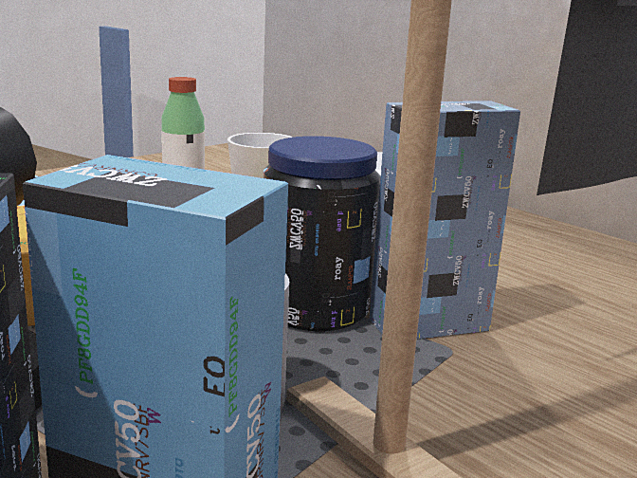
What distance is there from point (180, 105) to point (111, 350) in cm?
51.8

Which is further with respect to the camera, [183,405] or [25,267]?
[25,267]

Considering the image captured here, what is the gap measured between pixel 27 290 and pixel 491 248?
34.4 centimetres

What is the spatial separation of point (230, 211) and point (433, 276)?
0.281 m

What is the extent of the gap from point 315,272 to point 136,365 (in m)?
0.232

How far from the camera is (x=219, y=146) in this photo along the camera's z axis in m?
1.141

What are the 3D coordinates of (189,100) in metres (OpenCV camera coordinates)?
(-0.142, -0.152, 0.815)

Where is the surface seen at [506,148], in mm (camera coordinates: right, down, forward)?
(133, -64, 535)

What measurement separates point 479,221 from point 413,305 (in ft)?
0.610

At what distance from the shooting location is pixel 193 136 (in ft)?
2.695

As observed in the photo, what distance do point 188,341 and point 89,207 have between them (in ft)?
0.234

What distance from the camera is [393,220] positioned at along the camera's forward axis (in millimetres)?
372

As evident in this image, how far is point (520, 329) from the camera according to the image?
1.949 feet

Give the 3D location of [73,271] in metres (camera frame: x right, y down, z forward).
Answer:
(-0.109, 0.015, 0.330)

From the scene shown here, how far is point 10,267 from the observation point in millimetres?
332

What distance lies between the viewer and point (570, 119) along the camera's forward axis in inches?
17.85

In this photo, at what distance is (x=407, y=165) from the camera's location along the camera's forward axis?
357 mm

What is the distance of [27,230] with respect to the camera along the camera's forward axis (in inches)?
13.10

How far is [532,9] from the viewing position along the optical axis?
83.7 cm
